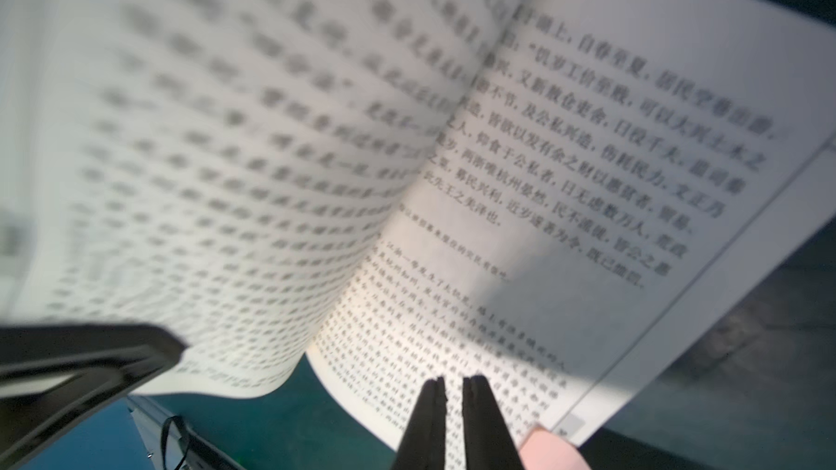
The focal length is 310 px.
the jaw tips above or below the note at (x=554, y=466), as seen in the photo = Above.
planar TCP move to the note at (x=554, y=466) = Right 3.9cm, down 3.5cm.
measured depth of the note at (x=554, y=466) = 11.3cm.
